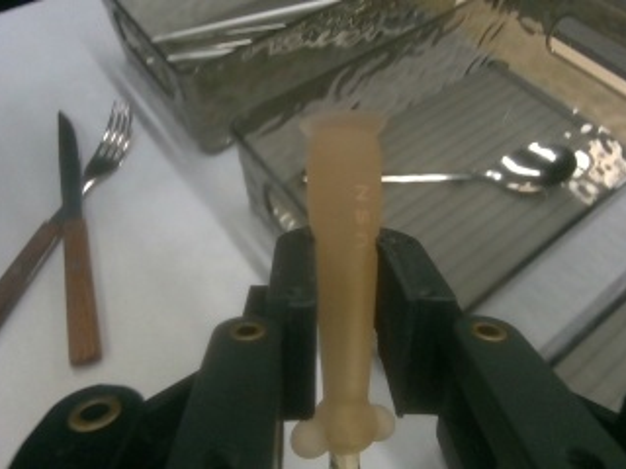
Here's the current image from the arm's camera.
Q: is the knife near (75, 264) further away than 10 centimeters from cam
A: yes
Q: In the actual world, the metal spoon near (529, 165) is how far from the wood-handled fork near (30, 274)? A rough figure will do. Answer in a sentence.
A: The vector from the metal spoon near (529, 165) to the wood-handled fork near (30, 274) has a length of 33 centimeters.
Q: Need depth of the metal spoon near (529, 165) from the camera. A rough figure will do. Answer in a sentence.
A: From the lens, the metal spoon near (529, 165) is about 28 centimeters away.
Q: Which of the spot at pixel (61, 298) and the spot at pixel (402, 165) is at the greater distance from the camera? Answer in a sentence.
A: Between the spot at pixel (61, 298) and the spot at pixel (402, 165), the object deeper in the scene is the spot at pixel (402, 165).
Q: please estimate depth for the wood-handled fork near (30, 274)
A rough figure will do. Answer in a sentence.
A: Relative to the camera, the wood-handled fork near (30, 274) sits at a depth of 26 centimeters.
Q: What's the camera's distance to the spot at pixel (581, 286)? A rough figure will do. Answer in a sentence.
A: From the lens, the spot at pixel (581, 286) is about 26 centimeters away.
